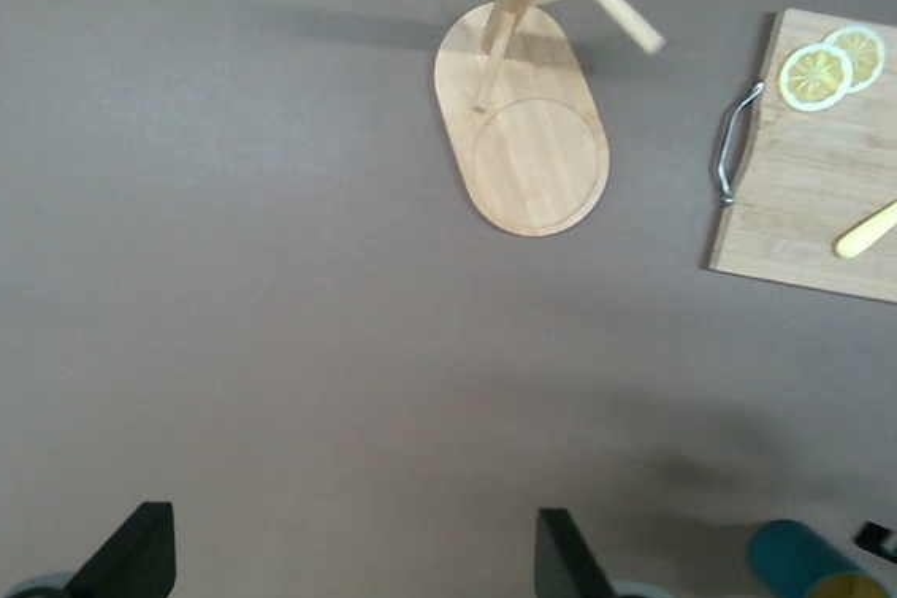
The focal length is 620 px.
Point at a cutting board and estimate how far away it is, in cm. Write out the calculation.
Location: (818, 172)
Edges: (802, 286), (848, 19)
Size in the image = sqrt((848 - 802)^2 + (286 - 19)^2) = 271 px
Actual size: about 24.0 cm
Depth = focal length * actual size / size in the image = 620 * 24.0 / 271 = 54.9 cm
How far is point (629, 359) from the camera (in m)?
0.619
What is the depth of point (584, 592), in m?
0.115
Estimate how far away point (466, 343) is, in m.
0.621
